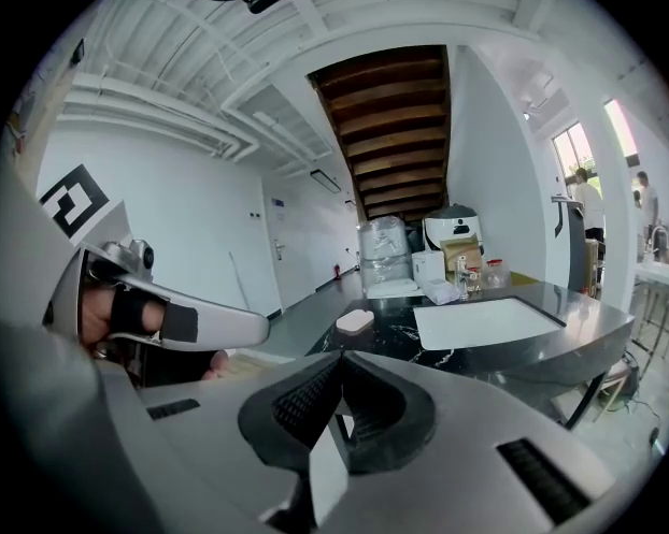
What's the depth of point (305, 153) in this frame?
About 2213 mm.
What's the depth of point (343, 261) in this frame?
About 5081 mm.
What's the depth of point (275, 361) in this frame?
About 1307 mm.
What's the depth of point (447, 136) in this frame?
About 1337 mm.
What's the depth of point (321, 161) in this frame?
About 2823 mm.
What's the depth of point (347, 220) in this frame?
About 5649 mm.
